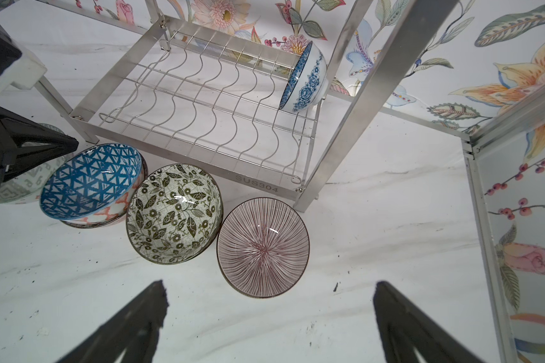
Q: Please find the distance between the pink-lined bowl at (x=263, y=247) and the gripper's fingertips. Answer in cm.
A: 21.4cm
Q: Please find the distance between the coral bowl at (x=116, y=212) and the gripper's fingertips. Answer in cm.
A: 25.3cm
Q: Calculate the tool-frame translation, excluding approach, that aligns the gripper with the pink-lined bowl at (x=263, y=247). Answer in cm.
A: 0.3cm to the left; 13.8cm down
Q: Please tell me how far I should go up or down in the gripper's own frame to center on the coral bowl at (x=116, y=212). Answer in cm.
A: 7.4cm down
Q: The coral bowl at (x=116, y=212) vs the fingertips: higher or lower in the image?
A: higher
